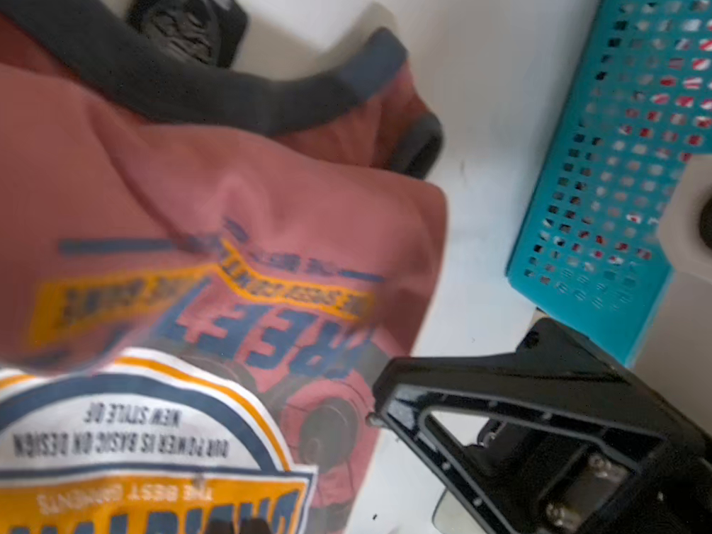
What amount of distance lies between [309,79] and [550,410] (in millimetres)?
135

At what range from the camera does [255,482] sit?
0.173 meters

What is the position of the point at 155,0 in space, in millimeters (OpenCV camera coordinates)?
(-51, -65, 114)

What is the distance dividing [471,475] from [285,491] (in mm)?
70

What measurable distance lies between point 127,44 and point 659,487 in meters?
0.220

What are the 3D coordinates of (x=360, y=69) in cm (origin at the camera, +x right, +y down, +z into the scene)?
(0.0, -6.7, 17.8)

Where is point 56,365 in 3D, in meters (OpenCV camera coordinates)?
(-0.068, 0.021, 0.095)

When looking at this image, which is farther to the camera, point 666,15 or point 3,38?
point 666,15

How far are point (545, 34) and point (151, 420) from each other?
333 millimetres

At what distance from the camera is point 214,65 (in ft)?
0.439

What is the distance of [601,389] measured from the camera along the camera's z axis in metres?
0.195

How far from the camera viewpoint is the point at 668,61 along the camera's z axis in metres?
0.381

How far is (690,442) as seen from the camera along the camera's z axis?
19.2cm

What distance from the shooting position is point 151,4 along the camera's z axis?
11.4cm

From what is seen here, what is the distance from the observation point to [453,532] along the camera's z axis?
604mm

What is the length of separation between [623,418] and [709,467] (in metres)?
0.033

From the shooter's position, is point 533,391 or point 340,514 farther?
point 340,514

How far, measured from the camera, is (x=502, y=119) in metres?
0.341

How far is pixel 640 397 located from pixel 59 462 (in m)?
0.194

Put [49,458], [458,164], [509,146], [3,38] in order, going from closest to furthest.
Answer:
1. [3,38]
2. [49,458]
3. [458,164]
4. [509,146]

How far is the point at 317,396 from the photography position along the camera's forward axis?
19.8 cm

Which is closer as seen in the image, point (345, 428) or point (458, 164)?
point (345, 428)

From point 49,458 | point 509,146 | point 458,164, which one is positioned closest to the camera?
point 49,458
